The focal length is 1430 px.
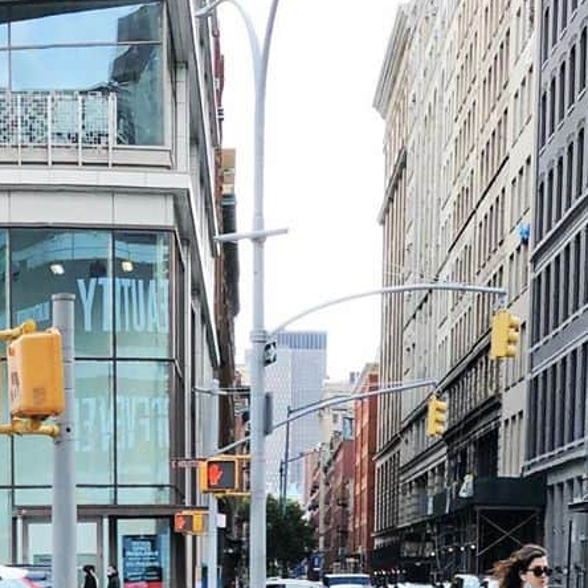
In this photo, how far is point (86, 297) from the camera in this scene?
110 feet

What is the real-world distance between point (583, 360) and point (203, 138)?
60.1 ft

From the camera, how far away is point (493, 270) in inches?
3188

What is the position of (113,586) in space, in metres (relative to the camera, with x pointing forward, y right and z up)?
(32.50, -4.18, -6.75)

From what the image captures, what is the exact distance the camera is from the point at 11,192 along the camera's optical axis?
33272 millimetres

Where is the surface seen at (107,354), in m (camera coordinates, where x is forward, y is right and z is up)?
(33.60, -4.39, -1.41)

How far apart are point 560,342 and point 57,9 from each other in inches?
1303

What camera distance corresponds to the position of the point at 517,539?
69.4m

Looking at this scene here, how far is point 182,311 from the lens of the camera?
126ft

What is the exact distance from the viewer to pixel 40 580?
80.3 feet

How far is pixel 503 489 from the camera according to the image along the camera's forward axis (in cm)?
6516

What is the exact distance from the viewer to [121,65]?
34.1 meters

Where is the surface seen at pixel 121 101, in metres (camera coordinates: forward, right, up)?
(33.95, -4.05, 4.47)

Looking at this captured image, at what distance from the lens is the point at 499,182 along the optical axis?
3142 inches

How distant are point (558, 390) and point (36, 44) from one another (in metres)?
34.0
